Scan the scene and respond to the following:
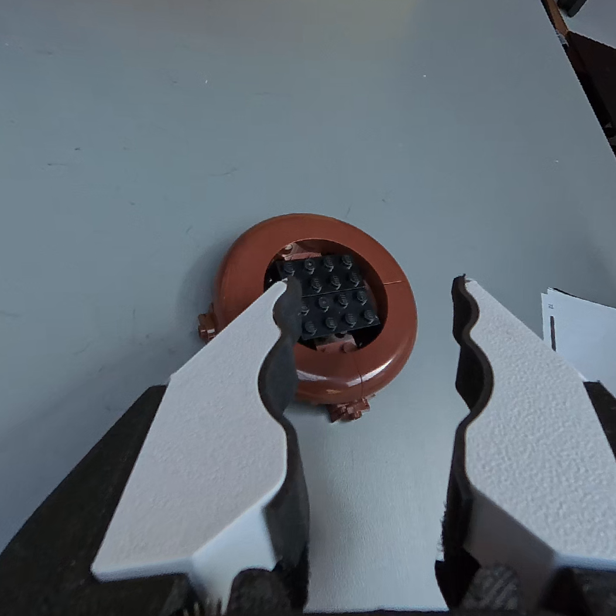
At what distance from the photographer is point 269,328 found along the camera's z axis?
0.112 m

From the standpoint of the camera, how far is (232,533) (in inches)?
2.65

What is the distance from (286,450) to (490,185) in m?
0.237

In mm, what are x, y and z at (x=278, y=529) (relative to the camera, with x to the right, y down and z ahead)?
(-4, 34, 72)

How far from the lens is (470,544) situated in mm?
70

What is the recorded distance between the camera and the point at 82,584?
65mm

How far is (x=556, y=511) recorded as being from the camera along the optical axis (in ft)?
0.205

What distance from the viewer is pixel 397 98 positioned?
275mm

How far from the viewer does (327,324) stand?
16.8 centimetres

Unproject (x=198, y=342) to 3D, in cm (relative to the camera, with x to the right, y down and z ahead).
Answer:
(-3.7, 1.3, 17.5)

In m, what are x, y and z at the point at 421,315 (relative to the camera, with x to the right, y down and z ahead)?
(0.052, 0.004, 0.208)

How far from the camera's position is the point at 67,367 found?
16.1 cm

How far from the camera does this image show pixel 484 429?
3.05 inches
